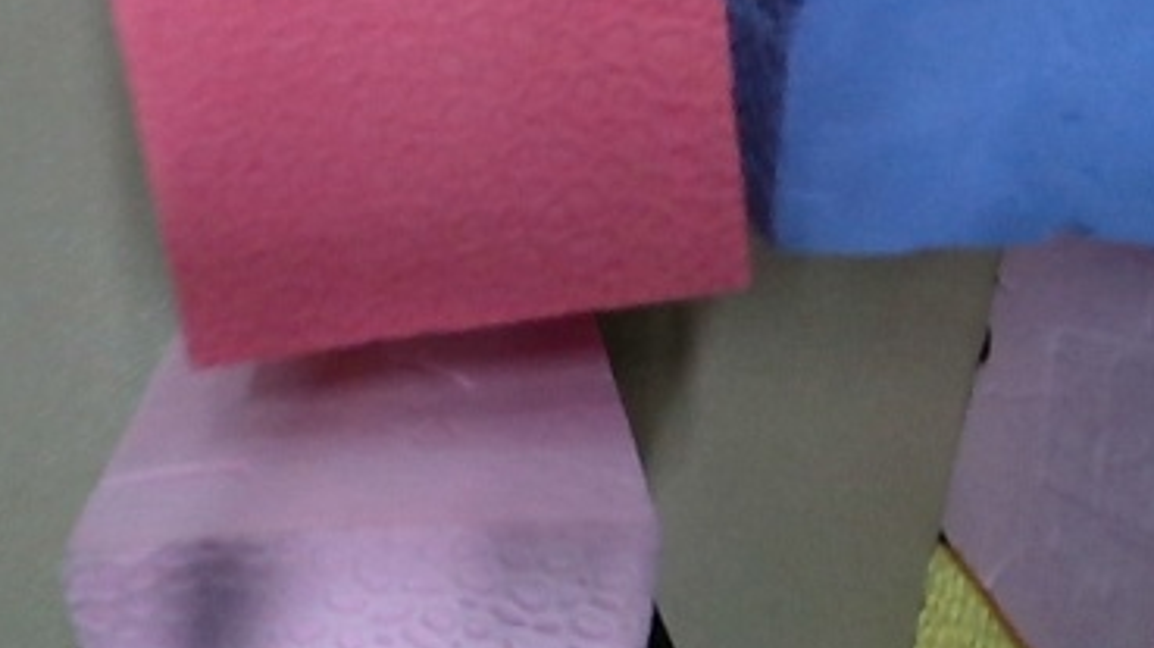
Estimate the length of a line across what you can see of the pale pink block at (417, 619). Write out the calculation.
Real size ≈ 5.7 cm
Endpoints: (77, 628), (649, 614)
Size in the image = √((649 − 77)² + (628 − 614)²) = 572 px
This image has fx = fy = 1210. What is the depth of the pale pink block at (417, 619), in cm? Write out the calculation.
Depth = focal length × real size / size in the image = 1210 × 5.7 / 572 = 12.1 cm
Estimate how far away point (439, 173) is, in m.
0.120
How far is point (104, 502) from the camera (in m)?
0.127
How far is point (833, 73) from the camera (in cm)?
12.2
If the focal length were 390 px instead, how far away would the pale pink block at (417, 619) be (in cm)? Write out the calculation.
Depth = focal length × real size / size in the image = 390 × 5.7 / 572 = 3.9 cm
